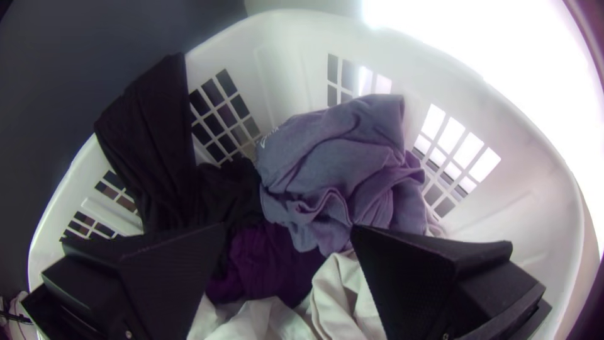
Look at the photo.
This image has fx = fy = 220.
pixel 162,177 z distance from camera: 8.6 in
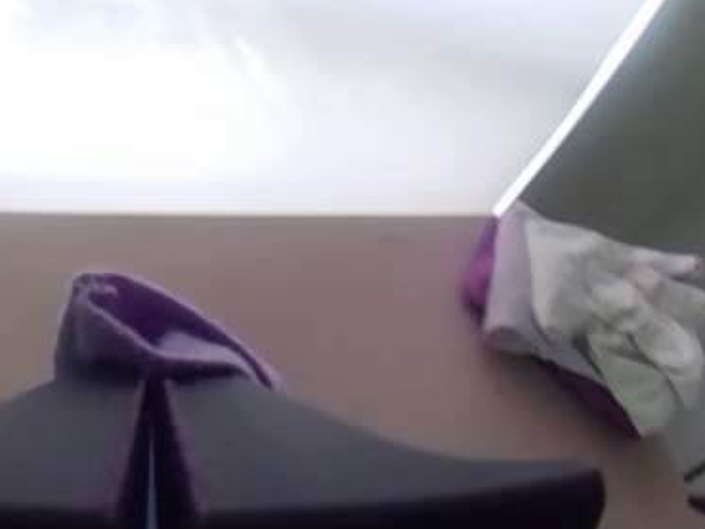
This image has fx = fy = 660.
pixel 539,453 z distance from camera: 25.8 in
